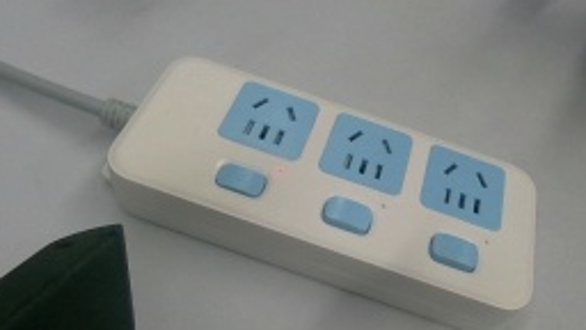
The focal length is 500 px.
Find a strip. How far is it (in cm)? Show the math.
Pixel: (333, 193)
Opposite edges: (127, 122), (531, 263)
Span in the image = √((531 − 127)² + (263 − 122)²) = 428 px
Real span ≈ 16.6 cm
Distance = focal length × real span / span in the image = 500 × 16.6 / 428 = 19.4 cm
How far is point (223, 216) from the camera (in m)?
0.182
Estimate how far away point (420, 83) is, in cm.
27.7
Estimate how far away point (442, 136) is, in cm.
25.9
